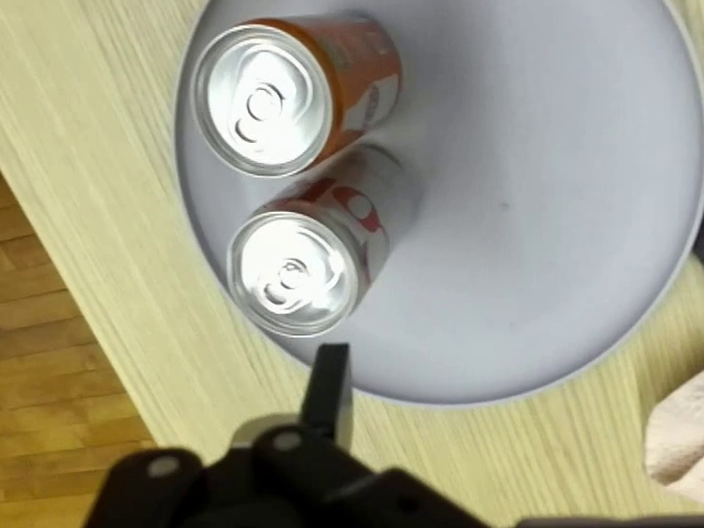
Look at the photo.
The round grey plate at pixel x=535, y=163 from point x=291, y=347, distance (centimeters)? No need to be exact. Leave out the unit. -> 17
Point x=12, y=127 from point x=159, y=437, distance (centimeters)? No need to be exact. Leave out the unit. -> 21
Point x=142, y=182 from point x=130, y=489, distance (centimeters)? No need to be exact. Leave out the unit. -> 33
